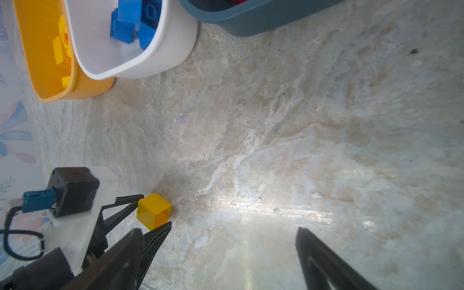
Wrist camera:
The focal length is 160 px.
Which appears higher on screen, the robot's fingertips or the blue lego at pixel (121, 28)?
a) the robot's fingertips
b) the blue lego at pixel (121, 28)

b

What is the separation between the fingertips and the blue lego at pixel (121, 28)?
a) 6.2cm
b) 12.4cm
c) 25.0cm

c

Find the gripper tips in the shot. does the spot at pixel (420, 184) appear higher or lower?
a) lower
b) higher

b

